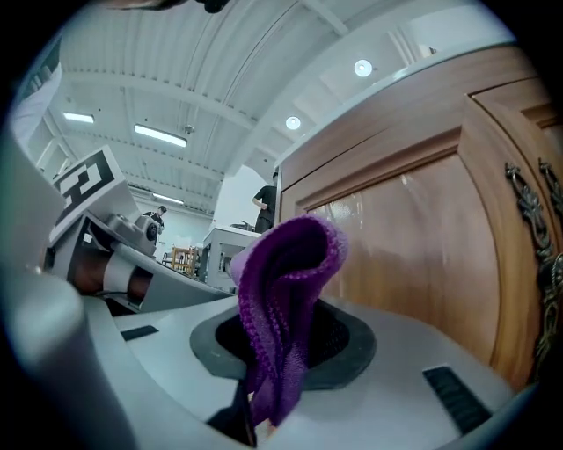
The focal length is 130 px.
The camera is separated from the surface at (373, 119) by 107 millimetres.
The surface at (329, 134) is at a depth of 159 millimetres.
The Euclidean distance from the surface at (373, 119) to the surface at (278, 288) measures 189 millimetres.
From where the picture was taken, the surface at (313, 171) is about 172 millimetres away.
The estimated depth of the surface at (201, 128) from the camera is 1958 millimetres.
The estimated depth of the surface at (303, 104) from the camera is 2994 millimetres.
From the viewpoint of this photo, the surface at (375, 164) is 104 millimetres away.
